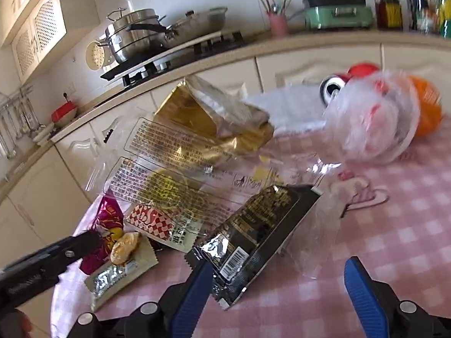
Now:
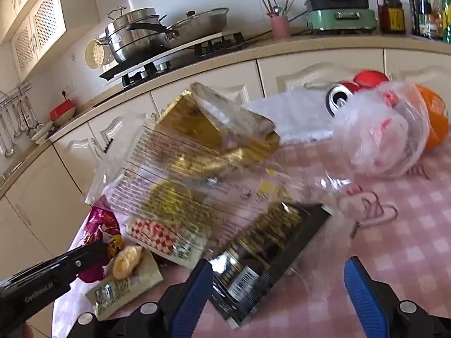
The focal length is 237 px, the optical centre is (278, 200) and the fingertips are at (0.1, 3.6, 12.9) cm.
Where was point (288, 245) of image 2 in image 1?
[278, 225]
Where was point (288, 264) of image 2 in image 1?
[279, 244]
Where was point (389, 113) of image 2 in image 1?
[379, 100]
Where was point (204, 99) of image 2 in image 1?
[199, 90]
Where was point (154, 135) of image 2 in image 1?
[152, 125]
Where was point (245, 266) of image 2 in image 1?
[237, 246]
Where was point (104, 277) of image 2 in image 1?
[102, 263]
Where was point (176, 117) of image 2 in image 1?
[173, 108]
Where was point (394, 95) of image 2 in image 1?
[385, 82]
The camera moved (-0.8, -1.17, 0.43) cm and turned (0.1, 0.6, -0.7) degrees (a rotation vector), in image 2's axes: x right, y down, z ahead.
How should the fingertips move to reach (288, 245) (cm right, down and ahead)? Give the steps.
Match in image 1: (278, 225)
Lens distortion: small
Without the rotation = (278, 225) rotated by (-0.1, -0.6, 0.7) degrees = (275, 225)
Shift in y = 225 − 245 = -20 px
Pixels from centre = 225 − 200 = 25 px
Depth = (focal length × move down − pixels from centre × move ahead) / shift = (237 × (-1.17) − 25 × 0.43) / (-20) = (-277.29 − 10.75) / (-20) = -288.04 / (-20) = 14.4 cm
Right of the camera = (x − centre x) × depth / focal length = (288 − 278) × 14.4 / 237 = 0.6 cm
Down from the camera = (y − centre y) × depth / focal length = (245 − 200) × 14.4 / 237 = 2.7 cm
From the fingertips = (right, down, depth) − fingertips = (0.6, 2.7, 14.4) − (0.1, 3.6, 12.9) = (0.5, -0.9, 1.5) cm
Between the fingers? no
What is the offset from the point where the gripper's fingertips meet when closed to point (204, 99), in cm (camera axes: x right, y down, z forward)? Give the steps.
Match in image 1: (199, 90)
Lens distortion: too large to triangulate
Depth by eye ≈ 15.8 cm
Right of the camera ≈ -5.5 cm
Down from the camera ≈ -7.4 cm
From the fingertips = (right, down, depth) − fingertips = (-5.5, -7.4, 15.8) − (0.1, 3.6, 12.9) = (-5.6, -11.0, 2.9) cm
Between the fingers? no
